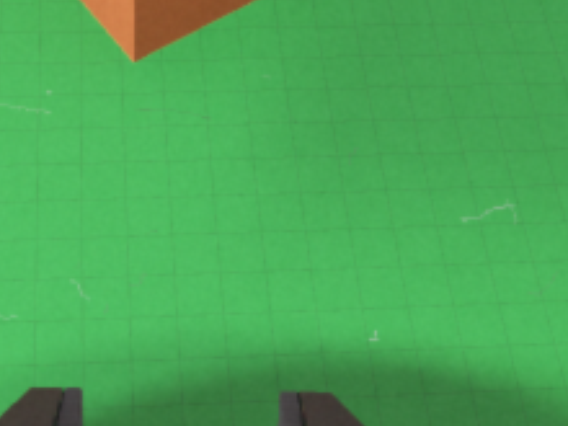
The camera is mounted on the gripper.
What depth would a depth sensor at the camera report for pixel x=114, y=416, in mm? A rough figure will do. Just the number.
210
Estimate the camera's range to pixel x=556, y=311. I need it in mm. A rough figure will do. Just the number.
231
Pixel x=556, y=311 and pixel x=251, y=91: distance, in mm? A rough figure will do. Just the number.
75
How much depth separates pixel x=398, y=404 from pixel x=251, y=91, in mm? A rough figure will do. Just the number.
34
